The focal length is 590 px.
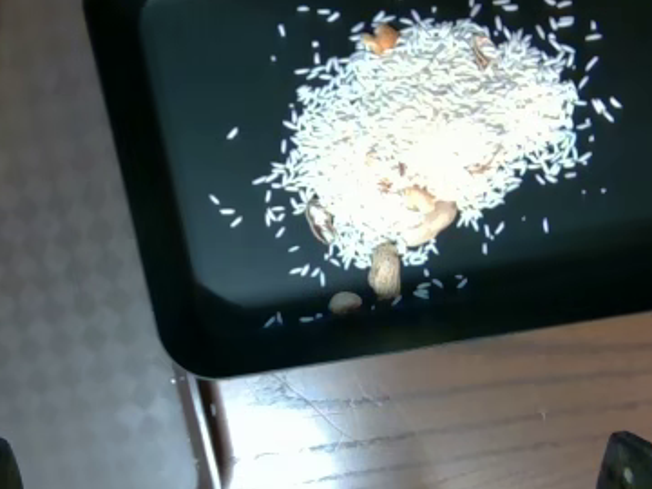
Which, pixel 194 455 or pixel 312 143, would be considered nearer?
pixel 312 143

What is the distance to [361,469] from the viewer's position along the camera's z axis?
30.2 centimetres

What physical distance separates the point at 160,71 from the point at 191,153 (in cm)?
4.0

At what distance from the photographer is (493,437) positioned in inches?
11.73

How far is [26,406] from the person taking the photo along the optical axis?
0.301 meters

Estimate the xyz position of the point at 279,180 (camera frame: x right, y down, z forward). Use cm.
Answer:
(-2.2, -3.0, 28.1)

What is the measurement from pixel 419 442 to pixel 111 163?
0.208 metres

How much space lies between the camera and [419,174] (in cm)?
27.6

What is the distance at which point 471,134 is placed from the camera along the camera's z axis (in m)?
0.274

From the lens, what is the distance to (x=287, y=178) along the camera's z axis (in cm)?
28.1

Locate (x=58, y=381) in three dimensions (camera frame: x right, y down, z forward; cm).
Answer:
(-14.1, 7.2, 29.9)

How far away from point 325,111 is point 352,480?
188mm

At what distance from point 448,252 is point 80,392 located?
7.94 inches

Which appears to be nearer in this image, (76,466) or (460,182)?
(460,182)

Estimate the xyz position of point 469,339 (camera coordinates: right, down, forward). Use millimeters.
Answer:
(62, 41, 255)

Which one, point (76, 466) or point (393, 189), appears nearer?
point (393, 189)

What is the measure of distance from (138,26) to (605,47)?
0.693 feet

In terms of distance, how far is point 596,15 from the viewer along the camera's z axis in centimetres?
26.8

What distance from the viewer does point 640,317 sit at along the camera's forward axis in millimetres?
287

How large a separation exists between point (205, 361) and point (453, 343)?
0.111m

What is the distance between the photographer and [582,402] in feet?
0.965
